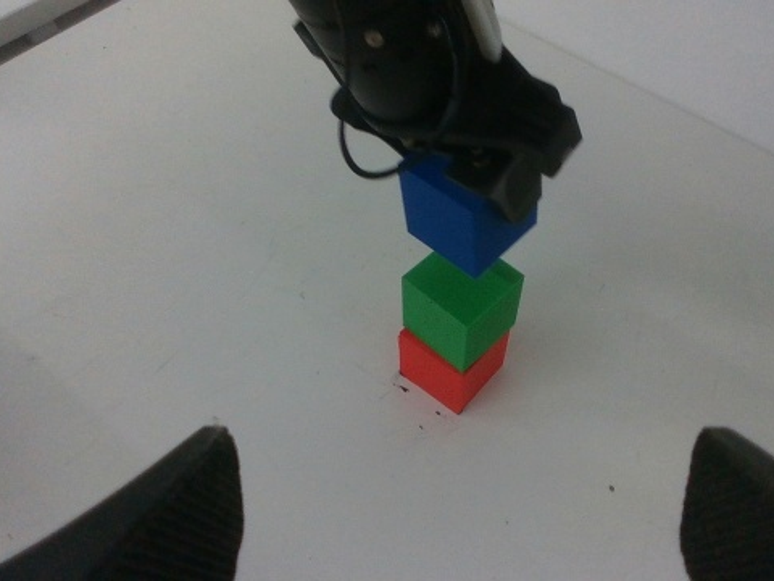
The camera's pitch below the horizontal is 53 degrees.
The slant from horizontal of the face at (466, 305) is 3 degrees.
